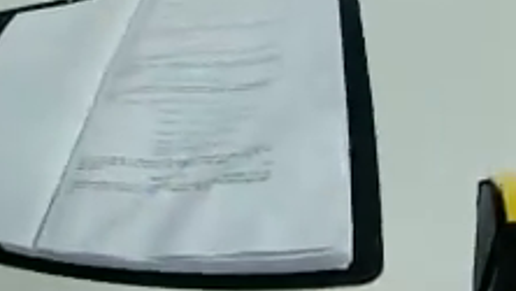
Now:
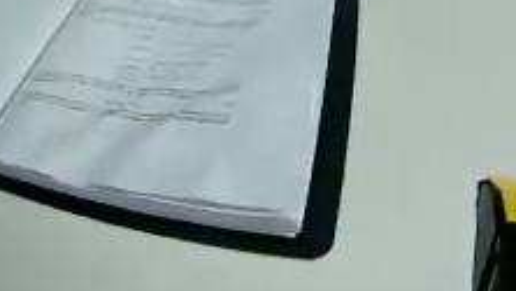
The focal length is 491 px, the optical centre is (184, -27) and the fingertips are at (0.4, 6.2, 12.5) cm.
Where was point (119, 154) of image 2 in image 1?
[173, 225]
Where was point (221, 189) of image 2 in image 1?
[274, 238]
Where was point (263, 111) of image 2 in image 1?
[298, 161]
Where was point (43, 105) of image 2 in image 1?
[90, 192]
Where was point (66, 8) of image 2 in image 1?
[90, 94]
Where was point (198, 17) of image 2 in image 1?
[218, 84]
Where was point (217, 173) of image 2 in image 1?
[267, 225]
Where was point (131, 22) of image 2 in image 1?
[156, 99]
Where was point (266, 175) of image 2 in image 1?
[312, 218]
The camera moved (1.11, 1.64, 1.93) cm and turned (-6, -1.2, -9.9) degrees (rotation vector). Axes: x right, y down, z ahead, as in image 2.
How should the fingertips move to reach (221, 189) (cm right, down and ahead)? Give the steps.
In image 1: (274, 238)
Lens distortion: too large to triangulate
Depth ~ 20.5 cm
Right of the camera ~ 1.7 cm
Down from the camera ~ 9.7 cm
From the fingertips = (right, down, depth) - fingertips = (1.7, 9.7, 20.5) - (0.4, 6.2, 12.5) = (1.3, 3.5, 8.0) cm
Is that point where the fingertips would close? no
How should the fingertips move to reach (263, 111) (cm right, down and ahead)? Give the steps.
In image 1: (298, 161)
Lens distortion: too large to triangulate
Depth ~ 24.1 cm
Right of the camera ~ 4.1 cm
Down from the camera ~ 7.0 cm
From the fingertips = (right, down, depth) - fingertips = (4.1, 7.0, 24.1) - (0.4, 6.2, 12.5) = (3.7, 0.8, 11.6) cm
Is that point where the fingertips would close? no
